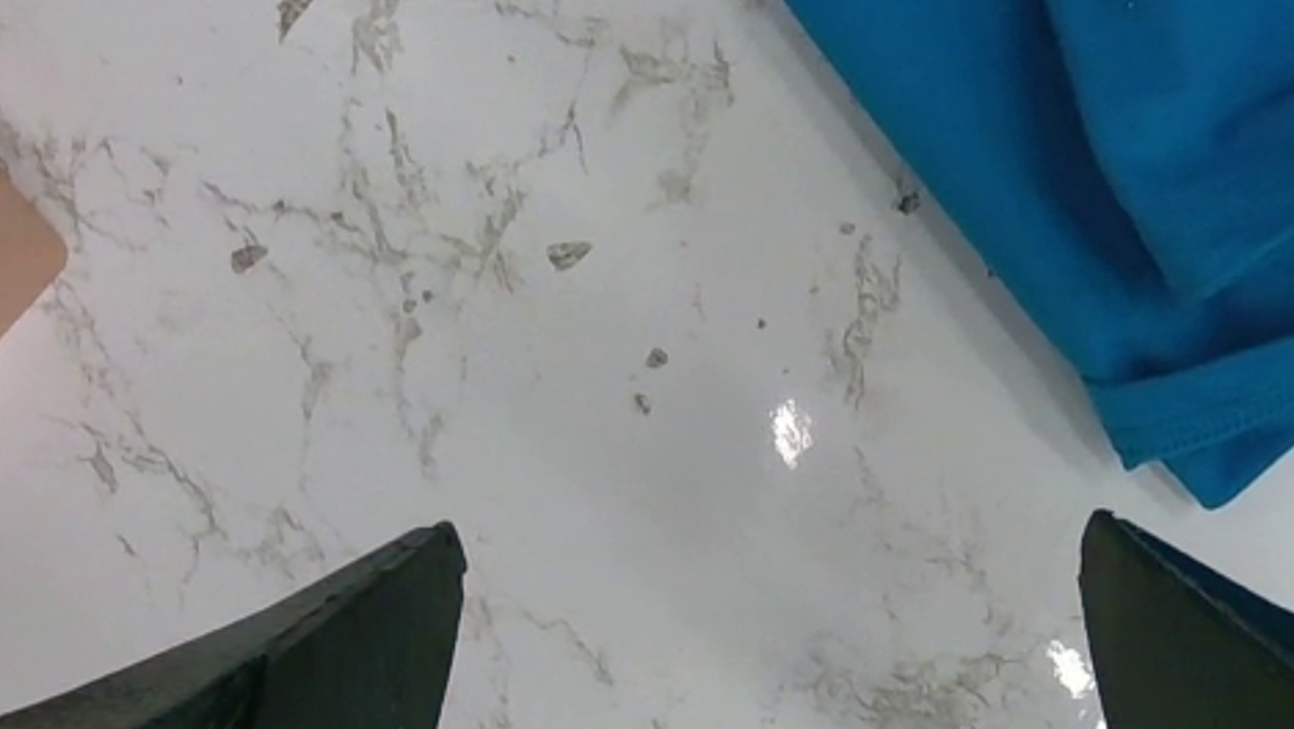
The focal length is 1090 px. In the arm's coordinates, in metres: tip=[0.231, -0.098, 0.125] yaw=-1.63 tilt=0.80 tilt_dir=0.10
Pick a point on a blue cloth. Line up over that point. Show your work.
Blue cloth: at (1248, 42)
Spot straight below the gripper: (847, 444)
Offset right in the image ≈ 0.089 m
Offset up in the image ≈ 0.089 m
Image right, in the arm's axes = (cos(yaw), sin(yaw)) = (cos(-1.63), sin(-1.63)) = (-0.059, -0.998)
Image up, in the arm's axes = (-sin(yaw), cos(yaw)) = (0.998, -0.059)
Move = offset right × image right + offset up × image up = 0.089 × (-0.059, -0.998) + 0.089 × (0.998, -0.059) = (0.084, -0.094) m
New position = tip + move = (0.231, -0.098) + (0.084, -0.094) = (0.315, -0.192) m
Distance to move = √(0.084² + (-0.094)²) = 0.126 m
Lined up already (within 0.02 m)? 0.126 ≥ 0.02, so no
